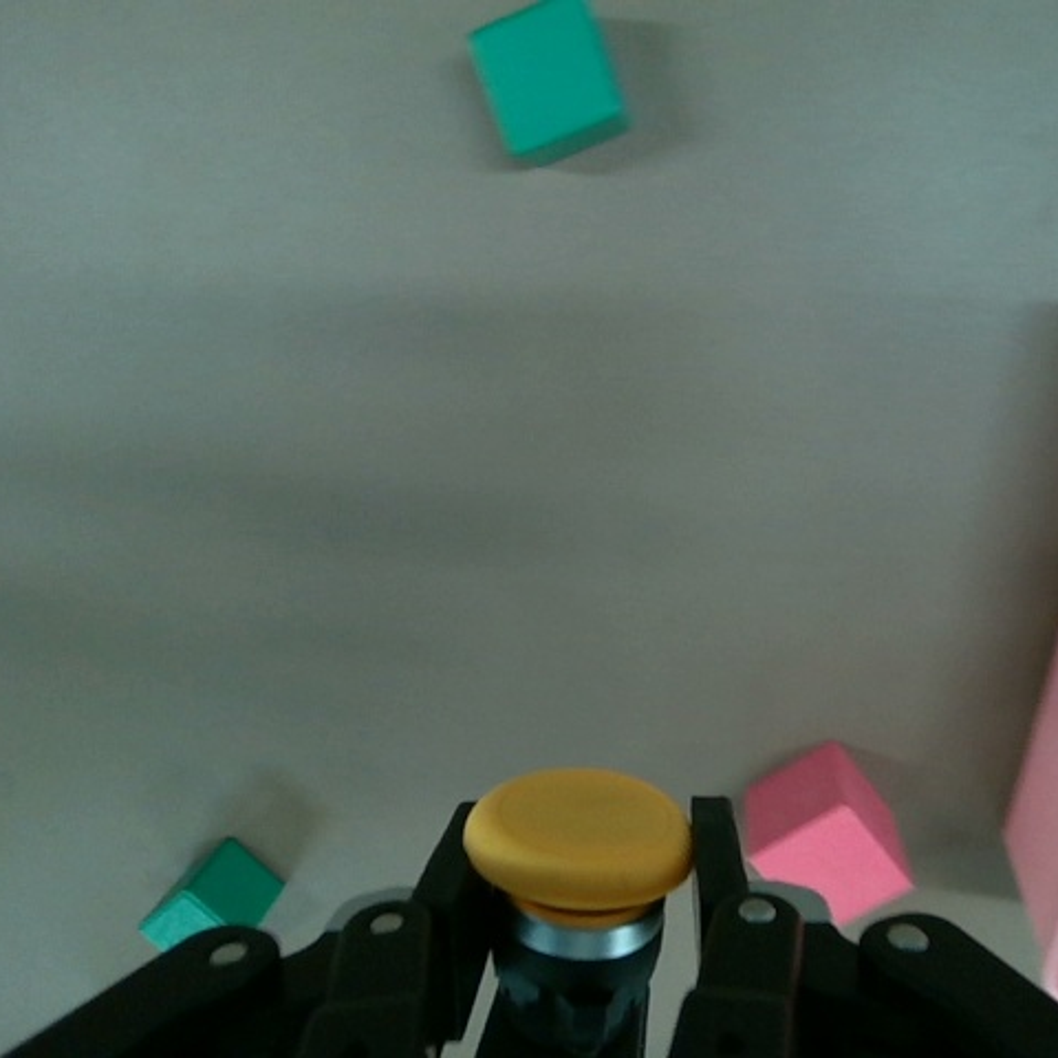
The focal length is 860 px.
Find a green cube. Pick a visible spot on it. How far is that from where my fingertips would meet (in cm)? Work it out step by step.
Where the fingertips would meet: at (592, 843), depth ≈ 16.4 cm
Green cube: at (543, 60), depth ≈ 33.4 cm
Forward = object depth − fingertip depth = 33.4 − 16.4 = 17.0 cm
Right of the fingertips ≈ -3.1 cm
Down from the fingertips ≈ -24.6 cm
Total distance = √(forward² + right² + down²) = √(17.0² + (-3.1)² + (-24.6)²) = 30.1 cm
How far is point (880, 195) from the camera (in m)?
0.385
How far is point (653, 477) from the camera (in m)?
0.437
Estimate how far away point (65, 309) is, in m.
0.439
